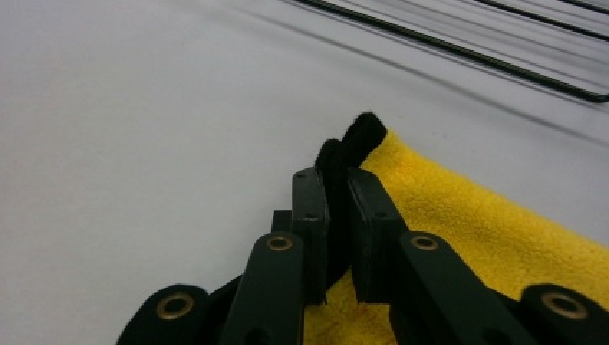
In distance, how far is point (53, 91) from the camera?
16.6 cm

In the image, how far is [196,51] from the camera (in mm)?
180

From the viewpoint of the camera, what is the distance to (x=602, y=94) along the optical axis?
164 mm

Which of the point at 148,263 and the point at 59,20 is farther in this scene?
the point at 59,20

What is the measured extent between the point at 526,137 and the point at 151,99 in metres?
0.190

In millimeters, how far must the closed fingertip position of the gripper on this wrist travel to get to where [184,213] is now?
65

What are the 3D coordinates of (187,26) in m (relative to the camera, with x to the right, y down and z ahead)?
(-0.071, -0.089, 0.190)

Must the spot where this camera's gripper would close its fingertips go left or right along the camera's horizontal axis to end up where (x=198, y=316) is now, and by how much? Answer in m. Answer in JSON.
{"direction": "left", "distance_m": 0.027}

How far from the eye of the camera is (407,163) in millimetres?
122

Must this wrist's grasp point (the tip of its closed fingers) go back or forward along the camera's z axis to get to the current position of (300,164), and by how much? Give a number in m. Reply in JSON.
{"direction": "forward", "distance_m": 0.033}

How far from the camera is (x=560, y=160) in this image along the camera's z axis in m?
0.145

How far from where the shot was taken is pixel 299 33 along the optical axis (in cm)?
18.6

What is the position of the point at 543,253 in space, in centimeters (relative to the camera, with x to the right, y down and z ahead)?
(7.4, 2.5, 9.6)

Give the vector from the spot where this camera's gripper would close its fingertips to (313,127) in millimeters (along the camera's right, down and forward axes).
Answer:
(-4, -29, 42)

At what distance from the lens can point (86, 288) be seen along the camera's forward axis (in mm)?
120

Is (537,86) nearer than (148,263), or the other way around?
(148,263)

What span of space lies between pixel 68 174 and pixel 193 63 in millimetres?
84

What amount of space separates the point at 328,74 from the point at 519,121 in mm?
100

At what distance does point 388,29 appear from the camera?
18.8cm

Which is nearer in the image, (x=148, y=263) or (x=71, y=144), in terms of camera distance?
(x=148, y=263)

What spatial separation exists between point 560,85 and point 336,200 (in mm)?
155

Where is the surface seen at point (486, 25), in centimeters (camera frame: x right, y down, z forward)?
(11.2, -9.0, 19.0)

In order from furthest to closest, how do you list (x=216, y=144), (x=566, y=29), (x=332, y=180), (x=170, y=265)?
(x=566, y=29)
(x=216, y=144)
(x=170, y=265)
(x=332, y=180)

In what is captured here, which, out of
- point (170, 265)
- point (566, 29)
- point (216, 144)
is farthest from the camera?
point (566, 29)

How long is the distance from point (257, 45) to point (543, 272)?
169mm

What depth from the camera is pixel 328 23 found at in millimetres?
191

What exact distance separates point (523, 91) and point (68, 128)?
0.236 m
